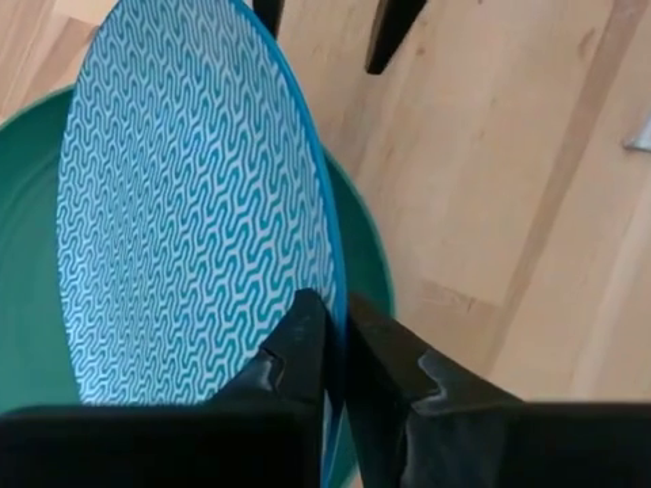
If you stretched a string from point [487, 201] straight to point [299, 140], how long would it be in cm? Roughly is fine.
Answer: 17 cm.
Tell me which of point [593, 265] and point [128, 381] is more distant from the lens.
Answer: Point [593, 265].
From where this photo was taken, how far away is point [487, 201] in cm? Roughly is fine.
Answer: 25 cm.
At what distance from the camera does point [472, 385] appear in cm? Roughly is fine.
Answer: 6 cm.
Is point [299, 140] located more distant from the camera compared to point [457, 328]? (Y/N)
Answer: N.
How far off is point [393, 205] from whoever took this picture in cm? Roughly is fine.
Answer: 25 cm.
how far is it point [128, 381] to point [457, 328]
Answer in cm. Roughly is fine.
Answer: 17 cm.
